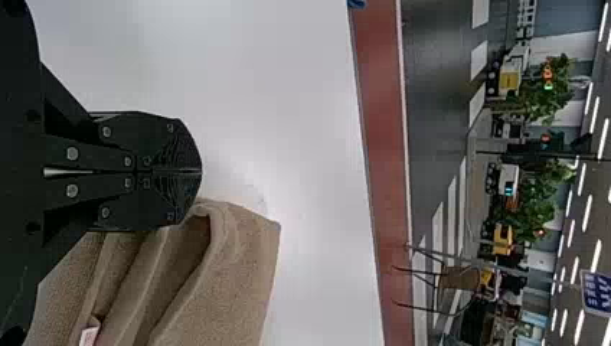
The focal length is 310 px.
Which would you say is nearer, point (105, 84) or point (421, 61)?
point (105, 84)

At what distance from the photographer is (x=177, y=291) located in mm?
274

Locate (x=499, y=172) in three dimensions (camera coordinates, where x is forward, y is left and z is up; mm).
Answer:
(8166, -5102, -15)

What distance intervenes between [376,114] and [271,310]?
7.989 feet

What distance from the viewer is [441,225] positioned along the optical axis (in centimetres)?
489.1

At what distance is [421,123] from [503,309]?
22.603ft

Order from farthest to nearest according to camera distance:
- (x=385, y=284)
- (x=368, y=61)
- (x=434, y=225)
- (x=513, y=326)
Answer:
(x=513, y=326) → (x=434, y=225) → (x=385, y=284) → (x=368, y=61)

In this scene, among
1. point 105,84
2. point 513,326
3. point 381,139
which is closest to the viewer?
point 105,84

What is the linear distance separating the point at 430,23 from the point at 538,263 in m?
8.280

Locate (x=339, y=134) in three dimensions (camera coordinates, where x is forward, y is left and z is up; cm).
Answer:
(51.7, -5.6, 6.1)

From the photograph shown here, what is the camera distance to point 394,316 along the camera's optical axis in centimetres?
352.2

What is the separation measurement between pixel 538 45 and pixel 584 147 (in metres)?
4.708

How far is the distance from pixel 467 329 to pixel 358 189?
348.33 inches

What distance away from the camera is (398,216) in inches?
130.46

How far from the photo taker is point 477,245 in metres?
7.919

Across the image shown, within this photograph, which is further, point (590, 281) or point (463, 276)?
point (463, 276)

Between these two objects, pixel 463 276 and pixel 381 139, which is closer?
pixel 381 139

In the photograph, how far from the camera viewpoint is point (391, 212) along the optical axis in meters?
3.130

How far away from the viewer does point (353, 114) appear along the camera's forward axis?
55.0cm

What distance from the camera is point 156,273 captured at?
265mm

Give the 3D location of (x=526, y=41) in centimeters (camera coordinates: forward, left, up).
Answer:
(905.0, -647.6, 383.2)

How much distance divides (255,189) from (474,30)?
6807 mm

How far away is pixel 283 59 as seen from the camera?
389 millimetres
